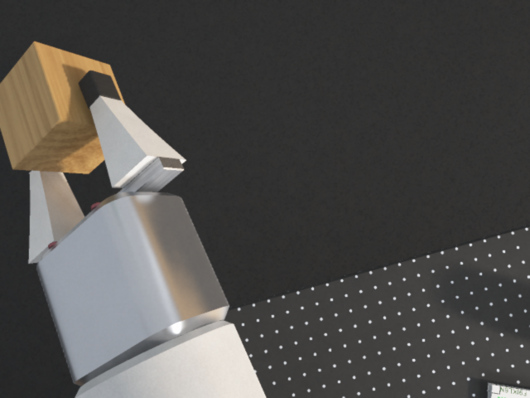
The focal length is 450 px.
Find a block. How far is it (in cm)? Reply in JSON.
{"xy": [50, 112], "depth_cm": 19.3}
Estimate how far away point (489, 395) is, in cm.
55.1
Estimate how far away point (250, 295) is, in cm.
116.8
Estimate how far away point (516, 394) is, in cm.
54.3
